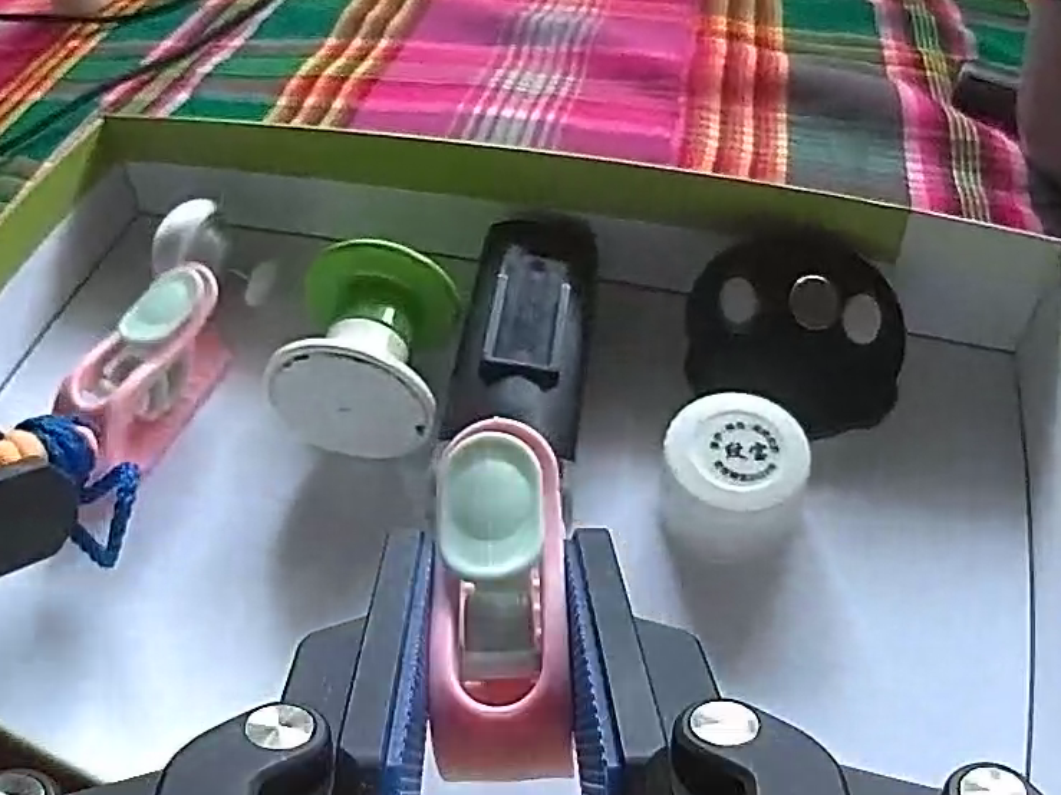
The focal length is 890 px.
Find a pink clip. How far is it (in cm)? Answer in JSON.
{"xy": [497, 722], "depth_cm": 9.8}
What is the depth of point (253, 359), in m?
0.200
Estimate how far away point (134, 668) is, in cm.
14.9
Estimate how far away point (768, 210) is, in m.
0.177
